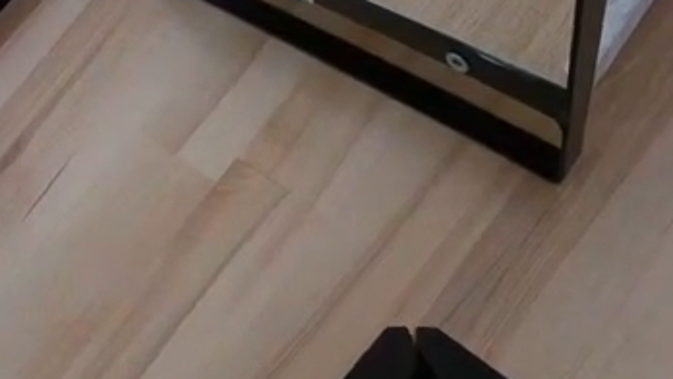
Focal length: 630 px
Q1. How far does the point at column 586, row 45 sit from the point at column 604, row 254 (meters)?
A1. about 0.074 meters

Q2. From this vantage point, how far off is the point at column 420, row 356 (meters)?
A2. about 0.089 meters

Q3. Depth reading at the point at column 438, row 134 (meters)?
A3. about 0.226 meters

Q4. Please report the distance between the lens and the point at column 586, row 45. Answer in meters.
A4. about 0.149 meters

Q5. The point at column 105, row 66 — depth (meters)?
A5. about 0.283 meters

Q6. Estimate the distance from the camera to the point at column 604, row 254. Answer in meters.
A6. about 0.193 meters

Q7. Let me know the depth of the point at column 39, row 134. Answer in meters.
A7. about 0.277 meters

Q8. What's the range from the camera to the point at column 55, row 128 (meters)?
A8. about 0.276 meters

